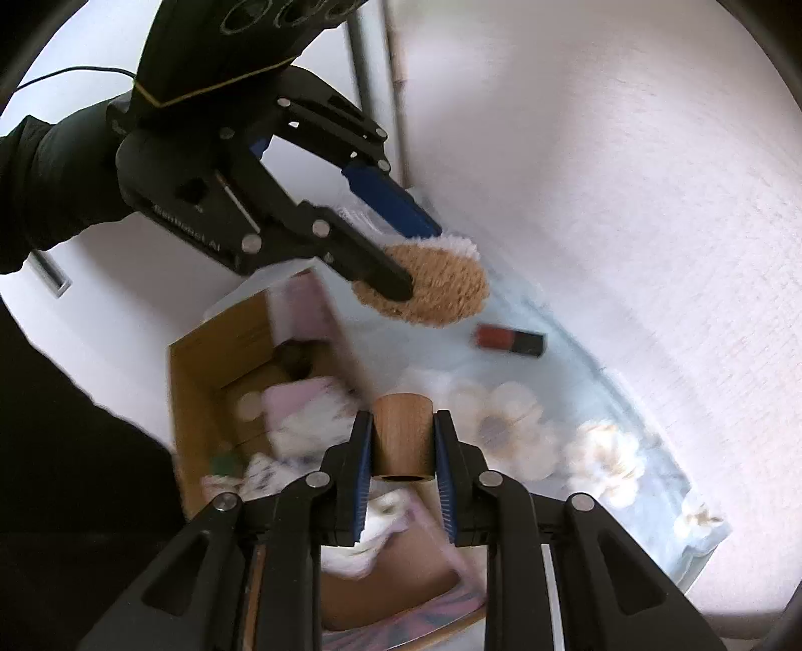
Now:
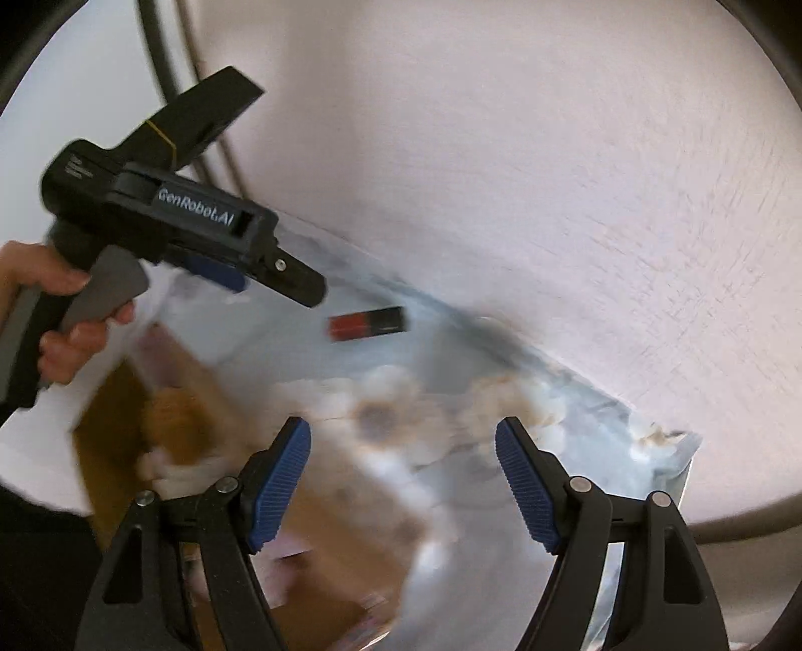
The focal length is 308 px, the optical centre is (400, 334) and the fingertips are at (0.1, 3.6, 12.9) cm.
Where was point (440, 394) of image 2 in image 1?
[554, 424]
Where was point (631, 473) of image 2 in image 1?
[669, 542]
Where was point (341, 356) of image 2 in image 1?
[479, 362]
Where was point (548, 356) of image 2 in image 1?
[649, 420]
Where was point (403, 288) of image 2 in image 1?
[550, 318]
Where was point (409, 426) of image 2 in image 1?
[522, 444]
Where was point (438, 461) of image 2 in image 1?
[537, 482]
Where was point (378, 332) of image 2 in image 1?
[518, 351]
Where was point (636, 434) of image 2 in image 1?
[686, 509]
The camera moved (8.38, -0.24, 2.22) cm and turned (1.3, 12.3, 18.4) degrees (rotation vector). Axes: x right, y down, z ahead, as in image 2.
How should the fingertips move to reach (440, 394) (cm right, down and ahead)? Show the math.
Match in image 1: (554, 424)
Lens distortion: too large to triangulate
Depth: about 28.4 cm
Right of the camera: about 3.7 cm
Down from the camera: about 5.7 cm
From the fingertips = (right, down, depth) - fingertips = (3.7, 5.7, 28.4) - (0.1, 3.6, 12.9) = (3.6, 2.1, 15.5) cm
Between the fingers? no
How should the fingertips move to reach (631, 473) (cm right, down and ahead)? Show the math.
Match in image 1: (669, 542)
Lens distortion: too large to triangulate
Depth: about 21.3 cm
Right of the camera: about 22.4 cm
Down from the camera: about 13.6 cm
From the fingertips = (right, down, depth) - fingertips = (22.4, 13.6, 21.3) - (0.1, 3.6, 12.9) = (22.3, 10.0, 8.4) cm
Between the fingers? no
